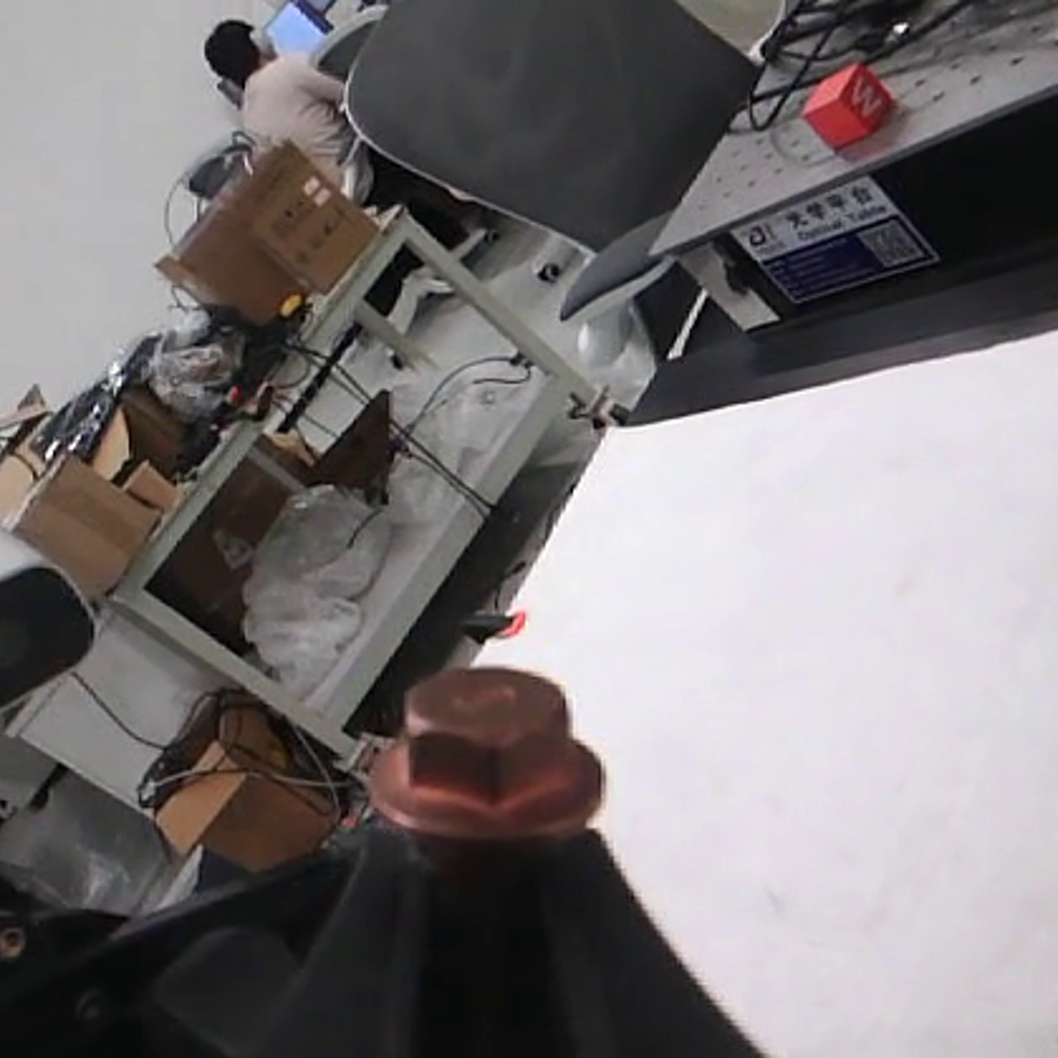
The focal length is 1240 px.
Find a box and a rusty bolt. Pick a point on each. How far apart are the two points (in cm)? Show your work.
Box: pixel (253, 819), depth ≈ 250.5 cm
Rusty bolt: pixel (491, 763), depth ≈ 9.7 cm
Difference across the image ≈ 68.5 cm
Depth difference = 250.5 - 9.7 = 240.8 cm
Distance = √(difference across the image² + depth difference²) = √(68.5² + 240.8²) = 250.4 cm
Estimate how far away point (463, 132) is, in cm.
146.1
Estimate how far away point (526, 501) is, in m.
2.82
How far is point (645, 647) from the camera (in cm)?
63.8
